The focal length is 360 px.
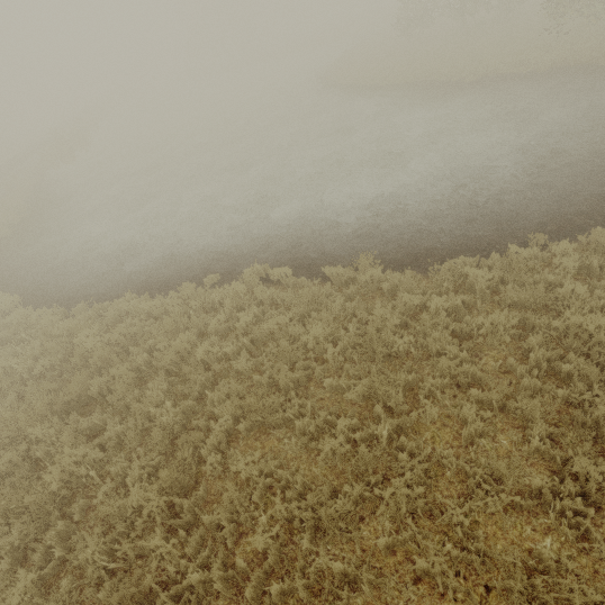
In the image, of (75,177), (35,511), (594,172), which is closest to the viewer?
(35,511)

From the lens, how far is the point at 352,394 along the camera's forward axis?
551cm

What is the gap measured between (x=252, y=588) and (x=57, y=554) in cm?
283

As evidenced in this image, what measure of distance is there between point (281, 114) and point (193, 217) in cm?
1343

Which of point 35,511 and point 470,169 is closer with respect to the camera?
point 35,511

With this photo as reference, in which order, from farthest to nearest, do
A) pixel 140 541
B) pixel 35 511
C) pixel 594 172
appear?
pixel 594 172
pixel 35 511
pixel 140 541

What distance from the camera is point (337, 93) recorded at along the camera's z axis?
915 inches

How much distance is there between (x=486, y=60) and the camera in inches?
711

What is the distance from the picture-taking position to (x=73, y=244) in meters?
14.4

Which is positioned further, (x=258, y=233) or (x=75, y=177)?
(x=75, y=177)

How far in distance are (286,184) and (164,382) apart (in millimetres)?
9555

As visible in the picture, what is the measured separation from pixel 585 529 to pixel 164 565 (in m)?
4.78

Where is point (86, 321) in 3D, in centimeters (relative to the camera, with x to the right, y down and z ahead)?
(-538, 45, 888)

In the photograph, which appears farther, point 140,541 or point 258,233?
point 258,233

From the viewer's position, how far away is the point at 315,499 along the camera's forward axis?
4.60 metres

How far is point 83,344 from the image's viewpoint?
25.8ft

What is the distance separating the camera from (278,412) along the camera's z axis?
569 cm

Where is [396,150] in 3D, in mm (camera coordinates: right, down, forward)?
(3610, -5897, 13764)

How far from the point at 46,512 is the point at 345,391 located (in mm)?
4884

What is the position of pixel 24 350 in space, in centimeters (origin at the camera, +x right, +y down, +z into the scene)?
(-683, 116, 877)
